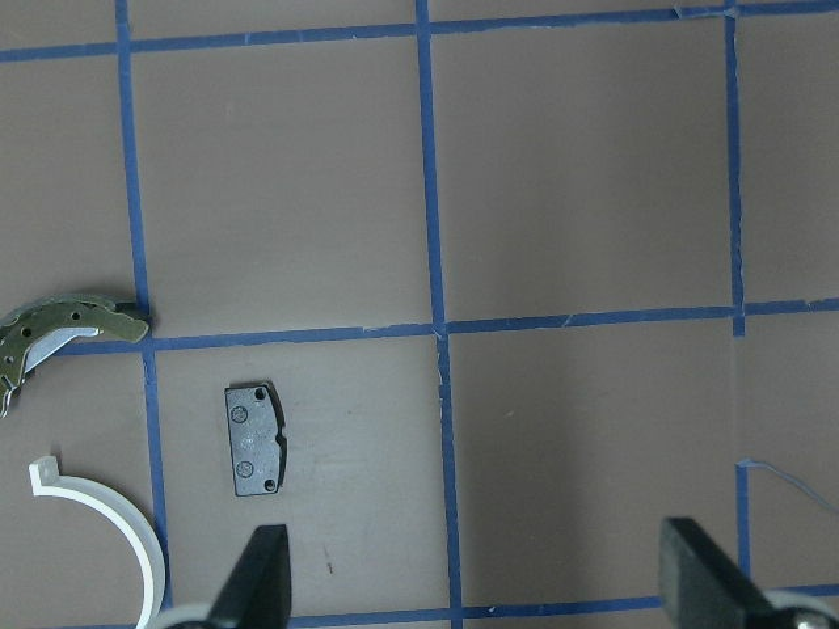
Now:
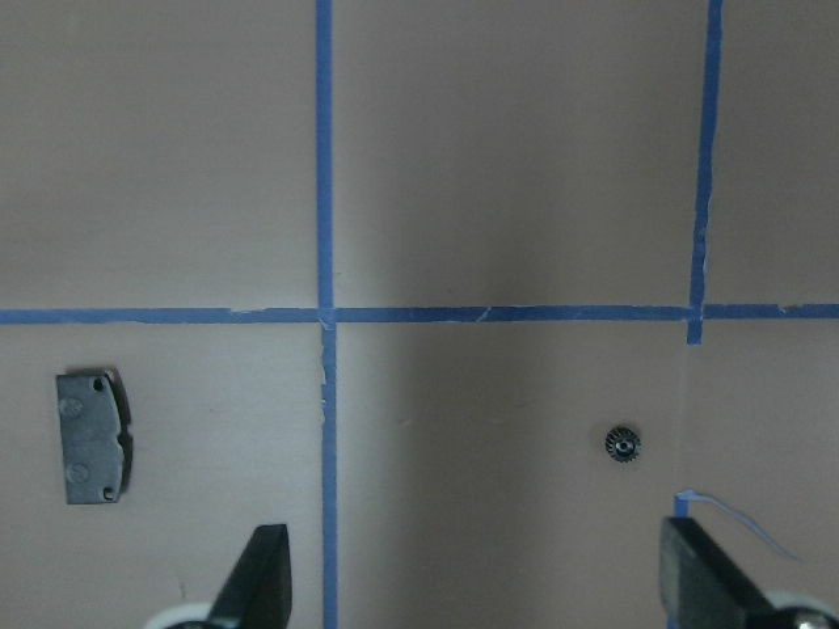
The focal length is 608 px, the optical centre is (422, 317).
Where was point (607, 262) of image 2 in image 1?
[664, 274]
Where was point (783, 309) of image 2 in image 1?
[809, 304]
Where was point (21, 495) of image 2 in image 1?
[193, 493]
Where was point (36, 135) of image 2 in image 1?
[207, 199]
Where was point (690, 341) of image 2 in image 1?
[735, 334]
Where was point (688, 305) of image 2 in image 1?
[732, 305]
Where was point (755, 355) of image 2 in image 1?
[790, 342]
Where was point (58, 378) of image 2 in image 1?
[226, 390]
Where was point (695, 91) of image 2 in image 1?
[722, 136]
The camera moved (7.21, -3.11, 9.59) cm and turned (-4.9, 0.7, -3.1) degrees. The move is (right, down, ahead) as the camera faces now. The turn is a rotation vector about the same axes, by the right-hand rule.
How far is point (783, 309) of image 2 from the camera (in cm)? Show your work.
In image 1: (809, 304)
Lens distortion: small
Corrected for the turn = (809, 304) rotated by (4.9, -0.7, 3.1) degrees = (802, 273)
Disparity in y = 273 - 309 = -36 px
Pixels from centre = 273 - 317 = -44 px
Depth = (focal length * move down - pixels from centre * move ahead) / disparity = (608 * (-3.11) - (-44) * 9.59) / (-36) = (-1890.88 - (-421.96)) / (-36) = -1468.92 / (-36) = 40.8 cm
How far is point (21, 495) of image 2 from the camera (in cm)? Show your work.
In image 1: (193, 493)
Lens distortion: small
Corrected for the turn = (193, 493) rotated by (4.9, -0.7, 3.1) degrees = (181, 426)
Disparity in x = 181 - 21 = 160 px
Pixels from centre = 181 - 422 = -241 px
Depth = (focal length * move right - pixels from centre * move ahead) / disparity = (608 * 7.21 - (-241) * 9.59) / 160 = (4383.68 - (-2311.19)) / 160 = 6694.87 / 160 = 41.8 cm
